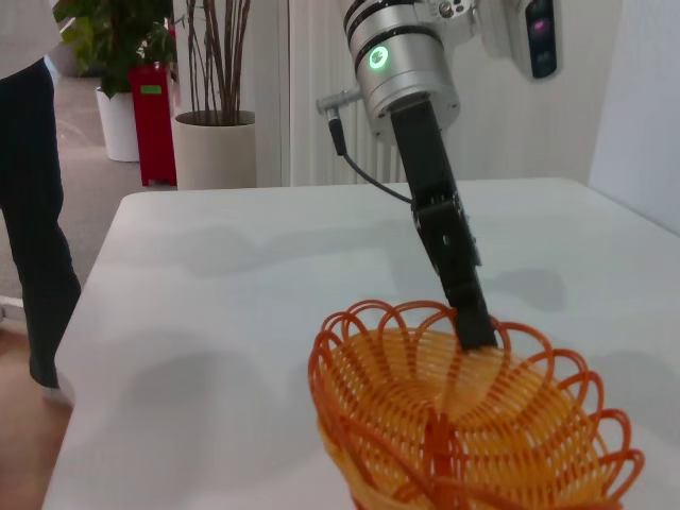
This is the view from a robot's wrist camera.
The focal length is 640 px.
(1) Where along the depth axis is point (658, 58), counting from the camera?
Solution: 28.1 in.
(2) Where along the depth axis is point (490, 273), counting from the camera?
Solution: 23.3 in.
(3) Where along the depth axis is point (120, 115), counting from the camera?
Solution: 108.3 in.
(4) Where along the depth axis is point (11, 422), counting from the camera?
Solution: 53.7 in.
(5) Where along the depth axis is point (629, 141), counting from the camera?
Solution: 30.4 in.
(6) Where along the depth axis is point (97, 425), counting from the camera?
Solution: 15.0 in.
